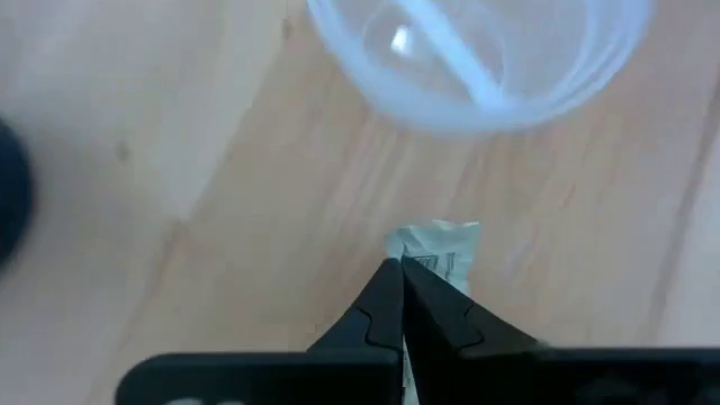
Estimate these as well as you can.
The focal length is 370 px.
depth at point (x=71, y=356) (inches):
5.4
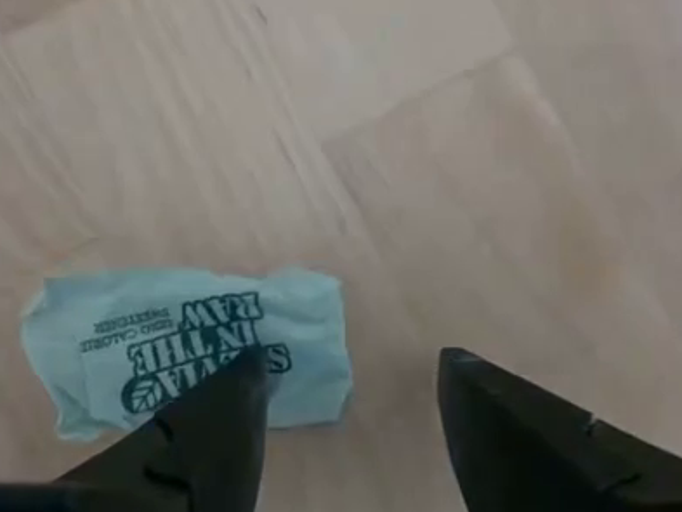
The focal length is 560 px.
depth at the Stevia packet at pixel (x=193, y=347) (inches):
4.2
